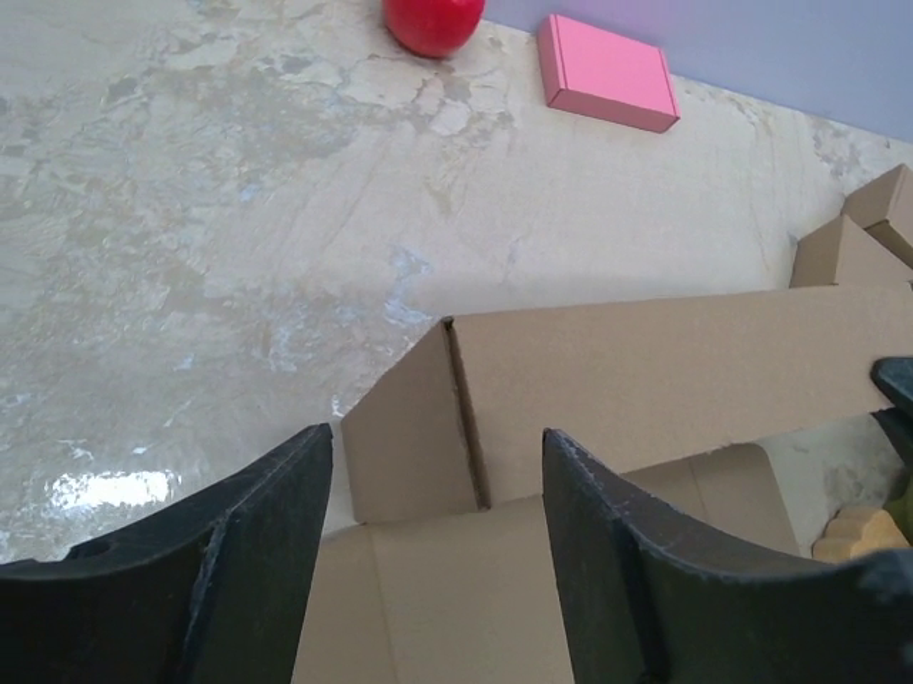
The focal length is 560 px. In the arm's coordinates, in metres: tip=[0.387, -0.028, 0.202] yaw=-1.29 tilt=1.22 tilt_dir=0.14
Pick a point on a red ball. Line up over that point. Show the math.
Red ball: pixel (432, 27)
Where the gripper would land: (328, 499)
Offset right in the image ≈ 0.042 m
Offset up in the image ≈ 0.332 m
Image right, in the arm's axes = (cos(yaw), sin(yaw)) = (cos(-1.29), sin(-1.29)) = (0.277, -0.961)
Image up, in the arm's axes = (-sin(yaw), cos(yaw)) = (0.961, 0.277)
Move = offset right × image right + offset up × image up = 0.042 × (0.277, -0.961) + 0.332 × (0.961, 0.277) = (0.331, 0.052) m
New position = tip + move = (0.387, -0.028) + (0.331, 0.052) = (0.718, 0.024) m
Length of the move = √(0.331² + 0.052²) = 0.335 m
Lined up before moving (within 0.02 m)? 0.335 ≥ 0.02, so no
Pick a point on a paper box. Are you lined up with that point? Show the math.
Paper box: pixel (601, 74)
Where the gripper would land: (328, 499)
Offset right in the image ≈ 0.202 m
Offset up in the image ≈ 0.363 m
Image right, in the arm's axes = (cos(yaw), sin(yaw)) = (cos(-1.29), sin(-1.29)) = (0.277, -0.961)
Image up, in the arm's axes = (-sin(yaw), cos(yaw)) = (0.961, 0.277)
Move = offset right × image right + offset up × image up = 0.202 × (0.277, -0.961) + 0.363 × (0.961, 0.277) = (0.405, -0.094) m
New position = tip + move = (0.387, -0.028) + (0.405, -0.094) = (0.792, -0.122) m
Length of the move = √(0.405² + (-0.094)²) = 0.416 m
Lined up (within 0.02 m)? 0.416 ≥ 0.02, so no
